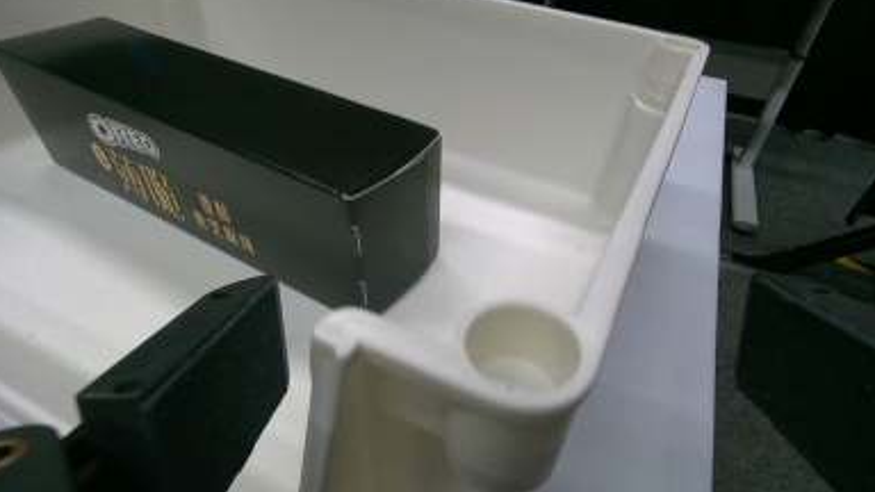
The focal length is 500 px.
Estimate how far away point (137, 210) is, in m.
0.21
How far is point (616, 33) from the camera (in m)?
0.20
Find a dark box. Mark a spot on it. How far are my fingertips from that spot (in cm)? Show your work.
Where the fingertips would meet: at (507, 295), depth: about 11.2 cm
Dark box: at (283, 171), depth: about 14.3 cm
Ahead = object depth - fingertip depth = 14.3 - 11.2 = 3.1 cm
Right of the fingertips: about -6.2 cm
Down from the fingertips: about -3.3 cm
Total distance = sqrt(ahead^2 + right^2 + down^2) = sqrt(3.1^2 + (-6.2)^2 + (-3.3)^2) = 7.7 cm
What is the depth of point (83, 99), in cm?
17.9
